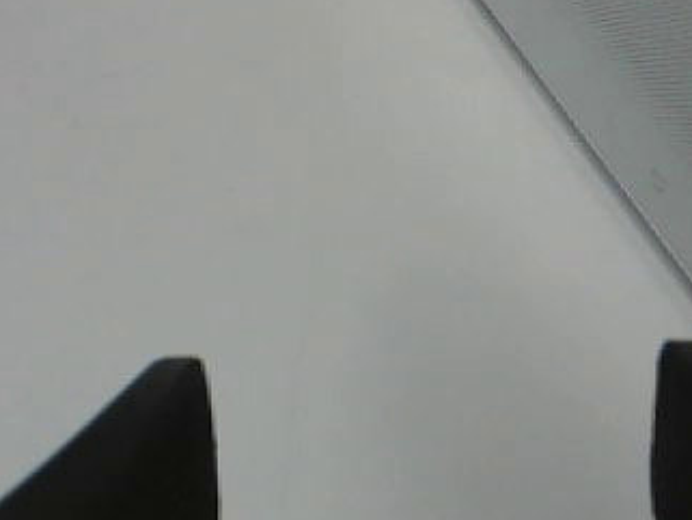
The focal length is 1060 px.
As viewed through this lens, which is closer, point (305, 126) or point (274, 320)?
point (274, 320)

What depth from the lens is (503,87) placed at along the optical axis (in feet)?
1.639

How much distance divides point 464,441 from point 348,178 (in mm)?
135

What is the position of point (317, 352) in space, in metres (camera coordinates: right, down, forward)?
(-0.010, 0.035, 0.416)

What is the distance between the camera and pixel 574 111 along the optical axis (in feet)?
1.543

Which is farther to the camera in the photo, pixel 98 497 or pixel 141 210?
pixel 141 210

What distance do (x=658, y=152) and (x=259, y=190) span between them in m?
0.171

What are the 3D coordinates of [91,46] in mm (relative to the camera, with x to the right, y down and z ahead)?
(-123, -104, 526)

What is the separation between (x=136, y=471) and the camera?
97mm

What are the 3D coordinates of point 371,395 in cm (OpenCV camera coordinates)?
(1.0, 5.1, 40.4)

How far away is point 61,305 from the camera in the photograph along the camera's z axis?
0.435 meters

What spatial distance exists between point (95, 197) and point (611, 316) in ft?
0.732

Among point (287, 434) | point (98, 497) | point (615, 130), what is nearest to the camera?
point (98, 497)

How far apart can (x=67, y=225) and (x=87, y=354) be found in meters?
0.066

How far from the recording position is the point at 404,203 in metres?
0.459

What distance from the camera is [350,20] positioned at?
1.744 feet

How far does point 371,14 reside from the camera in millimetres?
535

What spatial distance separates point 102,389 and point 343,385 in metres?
0.089

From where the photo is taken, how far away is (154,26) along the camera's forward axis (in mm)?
533

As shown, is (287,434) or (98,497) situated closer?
(98,497)

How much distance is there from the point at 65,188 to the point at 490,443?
0.702 ft

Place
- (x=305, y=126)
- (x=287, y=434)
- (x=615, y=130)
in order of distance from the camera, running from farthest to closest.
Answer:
(x=305, y=126) → (x=615, y=130) → (x=287, y=434)

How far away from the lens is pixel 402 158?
1.559 ft
